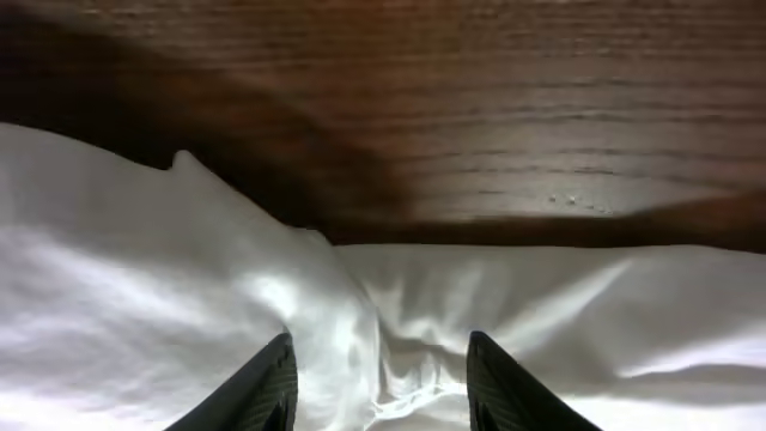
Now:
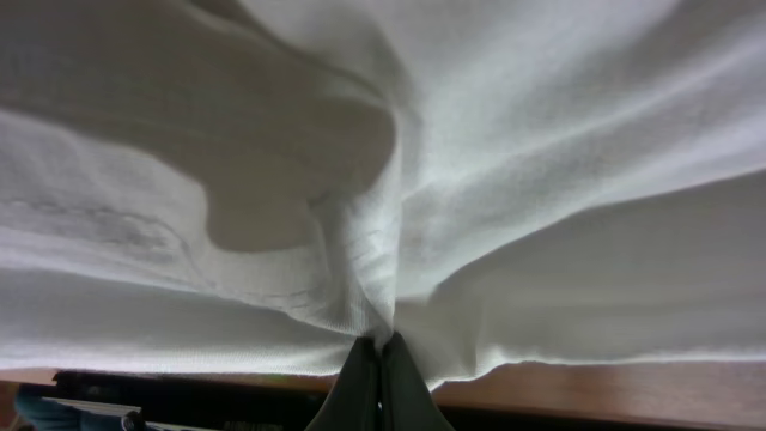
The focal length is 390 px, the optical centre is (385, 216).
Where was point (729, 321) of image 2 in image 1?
out of view
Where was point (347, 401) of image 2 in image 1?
on the gripper
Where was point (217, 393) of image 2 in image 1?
out of view
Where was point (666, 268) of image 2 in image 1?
out of view
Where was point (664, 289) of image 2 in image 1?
out of view
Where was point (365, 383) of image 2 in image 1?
on the gripper
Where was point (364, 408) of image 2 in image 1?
on the gripper
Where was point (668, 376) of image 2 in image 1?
out of view
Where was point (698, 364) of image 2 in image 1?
out of view
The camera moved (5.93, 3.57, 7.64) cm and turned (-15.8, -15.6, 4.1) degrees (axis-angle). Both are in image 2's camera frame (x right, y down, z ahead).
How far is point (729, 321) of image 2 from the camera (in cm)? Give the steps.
In image 1: out of view, so can't triangulate
Depth ≈ 11.6 cm
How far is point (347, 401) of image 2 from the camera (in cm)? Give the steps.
In image 1: it moves with the camera, so can't triangulate
Depth ≈ 6.3 cm
